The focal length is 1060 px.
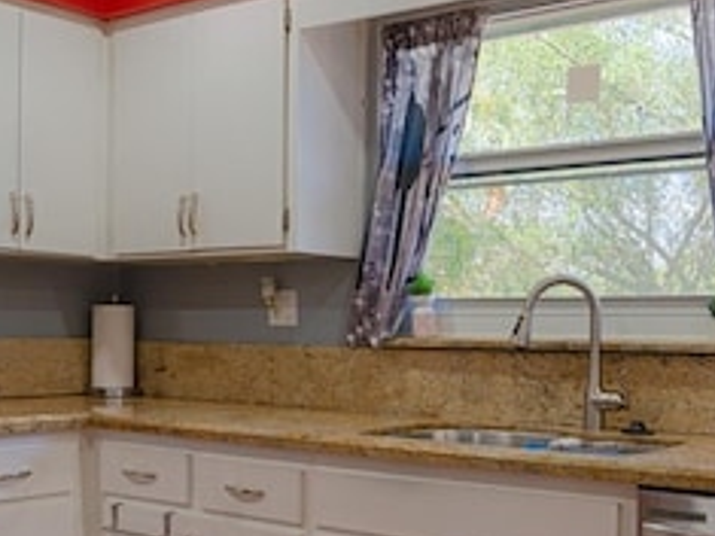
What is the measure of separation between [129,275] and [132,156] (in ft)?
1.90

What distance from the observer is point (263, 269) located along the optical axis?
142 inches

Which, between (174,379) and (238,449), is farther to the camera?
(174,379)

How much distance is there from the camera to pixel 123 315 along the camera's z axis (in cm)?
375

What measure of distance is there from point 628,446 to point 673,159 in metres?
0.82

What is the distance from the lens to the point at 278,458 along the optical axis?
2.64 meters

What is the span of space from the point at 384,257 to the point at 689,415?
1064 mm

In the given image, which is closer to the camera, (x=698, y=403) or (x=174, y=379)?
(x=698, y=403)

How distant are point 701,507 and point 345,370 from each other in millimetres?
1545

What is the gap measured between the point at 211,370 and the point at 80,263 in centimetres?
65

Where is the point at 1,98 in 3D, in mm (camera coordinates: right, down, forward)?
(-1090, -511, 3388)

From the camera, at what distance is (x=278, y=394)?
138 inches

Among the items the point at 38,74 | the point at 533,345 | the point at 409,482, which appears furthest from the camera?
the point at 38,74

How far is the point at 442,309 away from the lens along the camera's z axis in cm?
324

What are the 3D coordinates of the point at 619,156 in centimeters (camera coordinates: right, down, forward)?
(73, -31, 295)

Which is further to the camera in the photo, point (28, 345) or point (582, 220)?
point (28, 345)

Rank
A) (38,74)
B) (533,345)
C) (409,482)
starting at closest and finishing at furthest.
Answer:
(409,482) → (533,345) → (38,74)

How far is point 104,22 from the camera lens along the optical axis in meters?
3.74

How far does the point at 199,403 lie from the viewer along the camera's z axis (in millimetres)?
3619

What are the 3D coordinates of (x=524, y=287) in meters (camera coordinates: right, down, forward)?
(0.50, 0.06, 3.11)

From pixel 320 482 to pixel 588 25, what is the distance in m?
1.50

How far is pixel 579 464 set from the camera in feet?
6.91

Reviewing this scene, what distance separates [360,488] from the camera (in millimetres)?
2471
